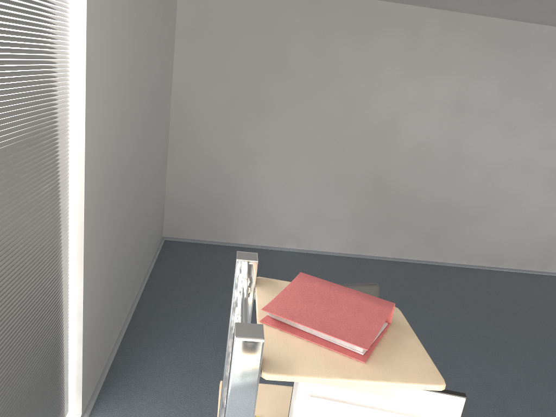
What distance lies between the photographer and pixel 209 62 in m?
5.29

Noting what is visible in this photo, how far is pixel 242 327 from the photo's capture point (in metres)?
1.18

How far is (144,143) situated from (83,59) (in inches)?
68.2

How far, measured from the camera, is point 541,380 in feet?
12.9

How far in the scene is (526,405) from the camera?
11.8 ft

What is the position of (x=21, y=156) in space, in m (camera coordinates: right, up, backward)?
(-1.00, 0.20, -1.87)

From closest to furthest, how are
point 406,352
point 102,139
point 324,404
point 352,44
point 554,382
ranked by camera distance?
1. point 406,352
2. point 324,404
3. point 102,139
4. point 554,382
5. point 352,44

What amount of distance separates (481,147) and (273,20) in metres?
2.88

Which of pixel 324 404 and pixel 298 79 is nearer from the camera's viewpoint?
pixel 324 404

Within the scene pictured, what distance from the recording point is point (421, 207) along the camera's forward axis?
5.97m

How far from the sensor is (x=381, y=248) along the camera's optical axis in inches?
240

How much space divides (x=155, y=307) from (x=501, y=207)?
172 inches

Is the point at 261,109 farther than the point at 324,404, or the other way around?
the point at 261,109

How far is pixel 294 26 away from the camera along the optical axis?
17.2 feet

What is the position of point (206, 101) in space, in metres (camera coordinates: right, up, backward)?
(-0.80, 1.21, -5.41)

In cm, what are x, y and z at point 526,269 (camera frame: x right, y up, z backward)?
(327, -80, -633)

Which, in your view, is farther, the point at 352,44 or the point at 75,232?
the point at 352,44

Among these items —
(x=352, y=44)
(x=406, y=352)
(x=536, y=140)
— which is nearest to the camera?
(x=406, y=352)

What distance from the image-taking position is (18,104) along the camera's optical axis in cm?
180

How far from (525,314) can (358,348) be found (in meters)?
4.56

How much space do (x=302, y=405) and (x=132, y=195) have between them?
8.72ft

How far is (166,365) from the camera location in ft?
11.5

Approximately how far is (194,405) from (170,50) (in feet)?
11.3
